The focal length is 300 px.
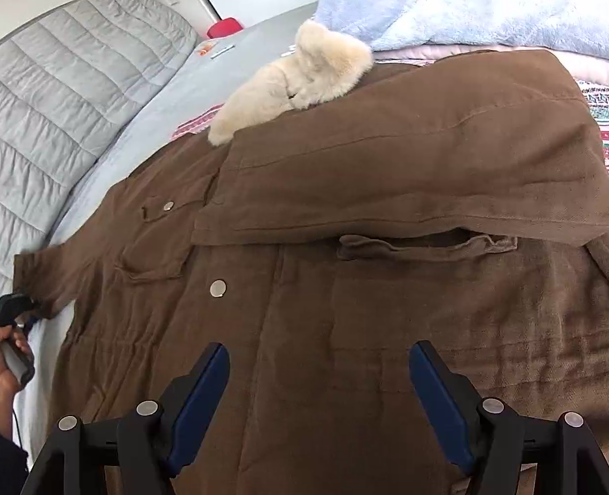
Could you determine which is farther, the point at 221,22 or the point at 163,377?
the point at 221,22

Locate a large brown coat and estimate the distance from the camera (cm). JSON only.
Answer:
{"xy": [369, 275], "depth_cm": 19.3}

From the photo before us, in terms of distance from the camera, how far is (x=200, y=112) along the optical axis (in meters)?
0.603

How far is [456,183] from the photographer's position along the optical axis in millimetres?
191

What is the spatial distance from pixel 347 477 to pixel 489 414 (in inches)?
4.08

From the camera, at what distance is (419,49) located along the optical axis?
1.041ft

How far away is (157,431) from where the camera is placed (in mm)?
64

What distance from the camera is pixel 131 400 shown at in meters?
0.214

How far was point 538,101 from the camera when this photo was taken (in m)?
0.170

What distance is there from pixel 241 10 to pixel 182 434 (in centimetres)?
223.1

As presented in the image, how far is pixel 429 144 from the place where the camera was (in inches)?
8.63

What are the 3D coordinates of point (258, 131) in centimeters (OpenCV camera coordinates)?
(-5.6, -14.1, 35.1)

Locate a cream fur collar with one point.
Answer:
(299,72)

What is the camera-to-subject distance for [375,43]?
334 millimetres

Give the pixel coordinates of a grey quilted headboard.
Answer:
[23, 127]

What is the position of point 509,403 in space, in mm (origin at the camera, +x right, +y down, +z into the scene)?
(102, 77, 113)

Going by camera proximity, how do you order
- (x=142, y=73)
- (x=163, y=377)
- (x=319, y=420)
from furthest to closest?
(x=142, y=73) → (x=163, y=377) → (x=319, y=420)

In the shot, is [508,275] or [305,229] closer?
[508,275]

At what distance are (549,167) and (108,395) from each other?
16.48 inches

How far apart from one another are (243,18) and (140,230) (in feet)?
6.423
